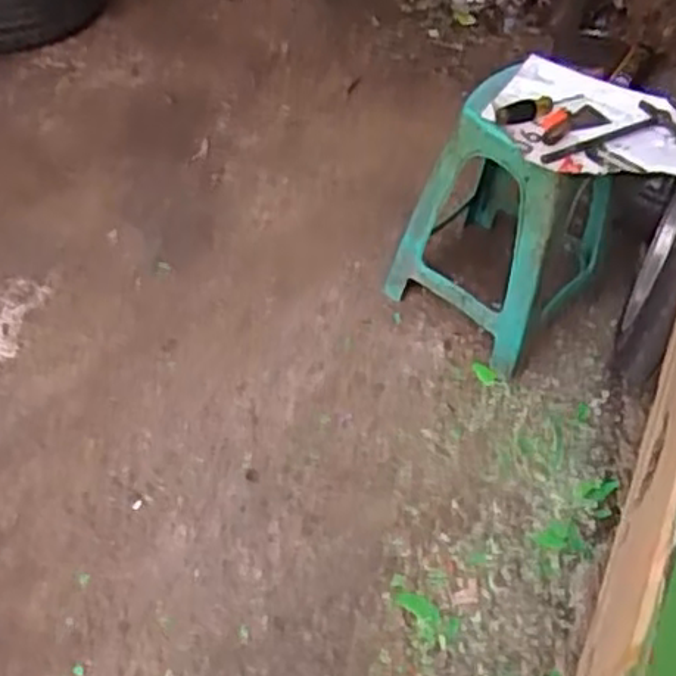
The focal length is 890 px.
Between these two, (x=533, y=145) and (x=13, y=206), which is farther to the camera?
(x=13, y=206)

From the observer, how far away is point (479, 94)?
1486mm

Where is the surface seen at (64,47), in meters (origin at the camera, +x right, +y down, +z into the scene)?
(-0.702, -0.744, 2.277)

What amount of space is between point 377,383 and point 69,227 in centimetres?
76.3

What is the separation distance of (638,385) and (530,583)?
1.441 feet

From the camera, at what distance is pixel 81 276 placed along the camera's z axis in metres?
1.87

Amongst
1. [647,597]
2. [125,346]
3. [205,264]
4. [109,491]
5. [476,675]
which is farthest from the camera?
[205,264]

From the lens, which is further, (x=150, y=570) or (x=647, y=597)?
(x=150, y=570)

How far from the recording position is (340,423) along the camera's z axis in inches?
62.86

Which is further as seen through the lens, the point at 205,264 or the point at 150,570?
the point at 205,264

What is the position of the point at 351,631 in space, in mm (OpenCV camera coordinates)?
(20, 452, 1373)

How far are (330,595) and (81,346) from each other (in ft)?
2.27

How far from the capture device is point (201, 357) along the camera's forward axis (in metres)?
1.68

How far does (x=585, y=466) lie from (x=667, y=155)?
55.1 cm

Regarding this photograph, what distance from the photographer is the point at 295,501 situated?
4.913ft

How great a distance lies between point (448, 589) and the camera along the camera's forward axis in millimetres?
1432

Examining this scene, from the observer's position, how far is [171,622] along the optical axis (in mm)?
1381

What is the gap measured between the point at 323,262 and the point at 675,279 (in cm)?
69.8

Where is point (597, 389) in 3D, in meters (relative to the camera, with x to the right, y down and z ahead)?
(0.497, 0.099, 1.722)

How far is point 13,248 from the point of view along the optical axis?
6.257 ft

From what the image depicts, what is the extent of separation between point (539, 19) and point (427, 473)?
4.889 feet

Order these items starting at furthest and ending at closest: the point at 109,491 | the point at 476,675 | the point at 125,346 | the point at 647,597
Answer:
the point at 125,346 > the point at 109,491 > the point at 476,675 > the point at 647,597

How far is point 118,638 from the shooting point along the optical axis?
136.9 centimetres
